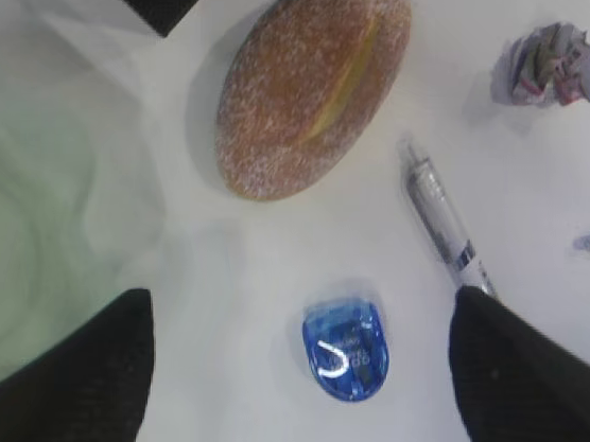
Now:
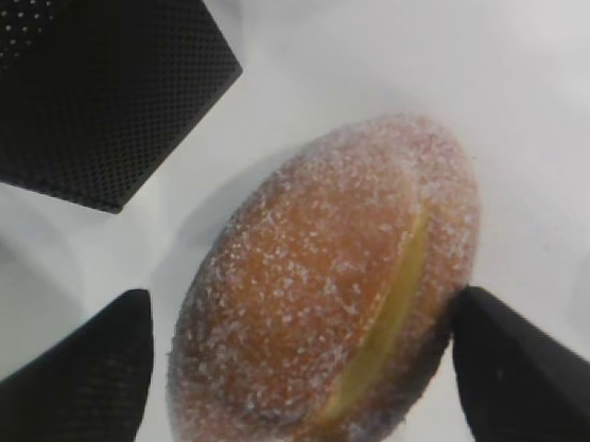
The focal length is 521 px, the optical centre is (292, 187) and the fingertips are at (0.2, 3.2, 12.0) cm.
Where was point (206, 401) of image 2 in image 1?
[244, 123]
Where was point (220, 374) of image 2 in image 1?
[253, 106]
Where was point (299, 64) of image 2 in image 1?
out of view
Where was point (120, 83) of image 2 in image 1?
out of view
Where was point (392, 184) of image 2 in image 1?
out of view
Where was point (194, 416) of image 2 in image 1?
[236, 134]
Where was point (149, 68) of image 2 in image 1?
out of view
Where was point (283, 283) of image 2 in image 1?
[292, 52]
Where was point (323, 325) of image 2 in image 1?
[313, 77]
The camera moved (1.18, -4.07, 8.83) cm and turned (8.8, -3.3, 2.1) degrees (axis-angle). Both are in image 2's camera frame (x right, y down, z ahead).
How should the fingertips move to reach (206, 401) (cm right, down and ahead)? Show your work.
In image 1: (244, 123)
Lens distortion: small
With the camera's turn undone = (244, 123) rotated by (-8.8, 3.3, -2.1) degrees = (274, 205)
Disparity in y = 205 - 401 = -196 px
Pixels from centre = 205 - 187 = 18 px
Depth = (focal length * move down - pixels from centre * move ahead) / disparity = (521 * (-4.07) - 18 * 8.83) / (-196) = (-2120.47 - 158.94) / (-196) = -2279.41 / (-196) = 11.6 cm
Right of the camera = (x - centre x) * depth / focal length = (206 - 292) * 11.6 / 521 = -1.9 cm
Down from the camera = (y - centre y) * depth / focal length = (401 - 187) * 11.6 / 521 = 4.8 cm
Offset = (right, down, depth) - fingertips = (-1.9, 4.8, 11.6) - (0.2, 3.2, 12.0) = (-2.1, 1.6, -0.4) cm
If I closed now, would that point be between the fingertips? maybe
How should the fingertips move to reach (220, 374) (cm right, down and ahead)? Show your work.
In image 1: (253, 106)
Lens distortion: small
With the camera's turn undone = (253, 106) rotated by (-8.8, 3.3, -2.1) degrees = (282, 188)
Disparity in y = 188 - 374 = -186 px
Pixels from centre = 188 - 187 = 1 px
Depth = (focal length * move down - pixels from centre * move ahead) / disparity = (521 * (-4.07) - 1 * 8.83) / (-186) = (-2120.47 - 8.83) / (-186) = -2129.3 / (-186) = 11.4 cm
Right of the camera = (x - centre x) * depth / focal length = (220 - 292) * 11.4 / 521 = -1.6 cm
Down from the camera = (y - centre y) * depth / focal length = (374 - 187) * 11.4 / 521 = 4.1 cm
Offset = (right, down, depth) - fingertips = (-1.6, 4.1, 11.4) - (0.2, 3.2, 12.0) = (-1.8, 0.9, -0.6) cm
If I closed now, would that point be between the fingertips? yes
